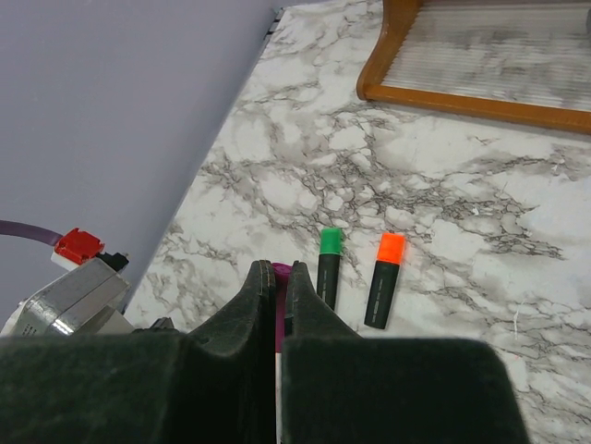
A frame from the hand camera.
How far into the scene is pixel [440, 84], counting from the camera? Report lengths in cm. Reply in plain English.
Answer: From the lens, pixel [440, 84] is about 46.5 cm away.
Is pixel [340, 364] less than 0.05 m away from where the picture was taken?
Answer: Yes.
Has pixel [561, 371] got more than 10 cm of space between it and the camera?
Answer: Yes.
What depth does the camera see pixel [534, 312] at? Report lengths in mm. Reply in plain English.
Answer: From the viewpoint of this photo, pixel [534, 312] is 336 mm away.
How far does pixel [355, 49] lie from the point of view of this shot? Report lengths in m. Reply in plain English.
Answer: From the lens, pixel [355, 49] is about 0.570 m away.
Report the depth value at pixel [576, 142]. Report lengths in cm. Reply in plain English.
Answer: From where the picture was taken, pixel [576, 142] is about 36.7 cm away.
